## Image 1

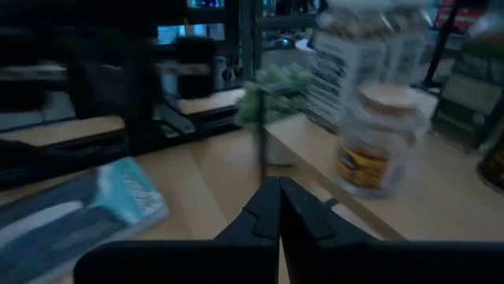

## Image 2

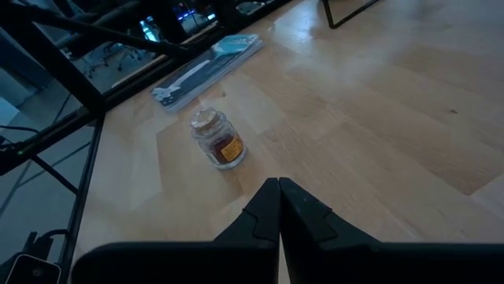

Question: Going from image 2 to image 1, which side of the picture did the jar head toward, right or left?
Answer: Right.

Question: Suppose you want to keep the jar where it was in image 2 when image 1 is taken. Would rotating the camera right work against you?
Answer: No.

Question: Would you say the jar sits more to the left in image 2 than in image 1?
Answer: Yes.

